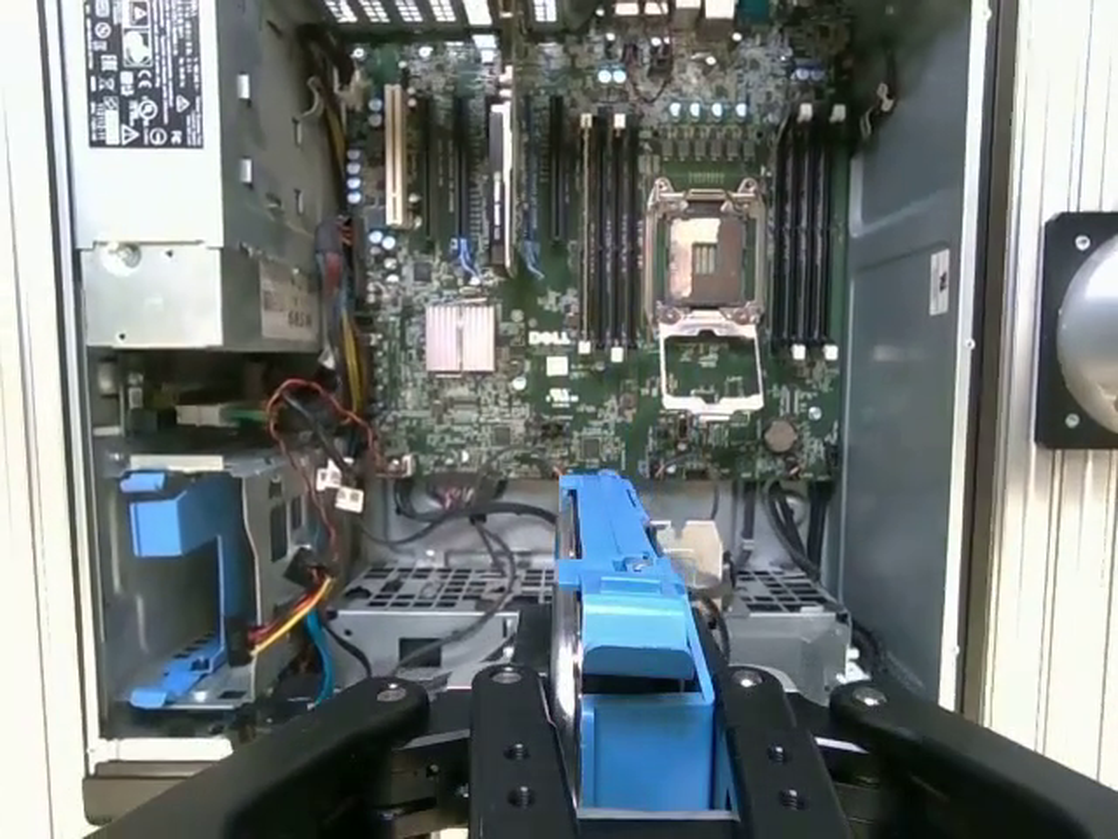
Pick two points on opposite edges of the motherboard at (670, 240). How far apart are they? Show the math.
Actual size ≈ 30.8 cm
Edge pixels: (361, 235), (845, 244)
Size in pixels = √((845 − 361)² + (244 − 235)²) = 484 px
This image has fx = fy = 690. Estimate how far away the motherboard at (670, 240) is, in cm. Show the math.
Depth = focal length × actual size ÷ size in pixels = 690 × 30.8 ÷ 484 = 43.9 cm
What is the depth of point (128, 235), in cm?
29.9
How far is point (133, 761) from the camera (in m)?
0.318
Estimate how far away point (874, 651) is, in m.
0.387
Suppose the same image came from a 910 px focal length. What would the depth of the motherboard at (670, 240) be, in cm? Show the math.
Depth = focal length × actual size ÷ size in pixels = 910 × 30.8 ÷ 484 = 57.9 cm
